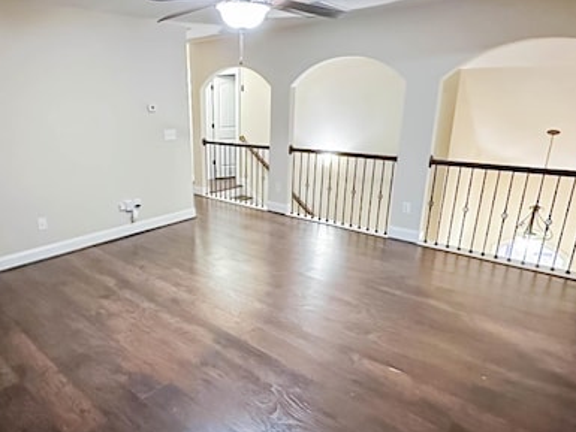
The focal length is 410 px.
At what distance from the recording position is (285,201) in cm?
584

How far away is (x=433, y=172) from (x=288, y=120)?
6.41 feet

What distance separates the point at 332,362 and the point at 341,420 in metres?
0.48

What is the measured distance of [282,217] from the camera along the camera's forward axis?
568cm

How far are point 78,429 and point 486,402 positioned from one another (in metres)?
2.16

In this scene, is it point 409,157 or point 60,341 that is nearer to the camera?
point 60,341

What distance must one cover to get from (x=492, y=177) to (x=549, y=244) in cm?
206

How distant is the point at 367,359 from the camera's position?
2652 millimetres

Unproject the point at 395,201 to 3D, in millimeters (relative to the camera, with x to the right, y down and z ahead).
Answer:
(1205, -166, 4924)

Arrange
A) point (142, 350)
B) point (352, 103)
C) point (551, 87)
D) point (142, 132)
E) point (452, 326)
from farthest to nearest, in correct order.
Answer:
1. point (352, 103)
2. point (551, 87)
3. point (142, 132)
4. point (452, 326)
5. point (142, 350)

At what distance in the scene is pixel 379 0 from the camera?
3897 millimetres

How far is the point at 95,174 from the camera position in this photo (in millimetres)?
4206

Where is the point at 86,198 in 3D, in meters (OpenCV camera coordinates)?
(-2.20, -0.19, 4.18)

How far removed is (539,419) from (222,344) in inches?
70.6

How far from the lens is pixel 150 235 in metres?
4.76

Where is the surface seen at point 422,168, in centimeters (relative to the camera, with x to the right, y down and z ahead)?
(142, -51, 465)

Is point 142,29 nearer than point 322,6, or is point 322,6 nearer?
point 322,6

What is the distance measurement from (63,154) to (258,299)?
2.45 meters

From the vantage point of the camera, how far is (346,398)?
230 cm

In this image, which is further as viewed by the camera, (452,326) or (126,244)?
(126,244)

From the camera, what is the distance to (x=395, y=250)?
15.1ft

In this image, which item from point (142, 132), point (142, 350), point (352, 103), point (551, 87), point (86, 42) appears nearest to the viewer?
point (142, 350)

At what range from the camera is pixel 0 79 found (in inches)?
129
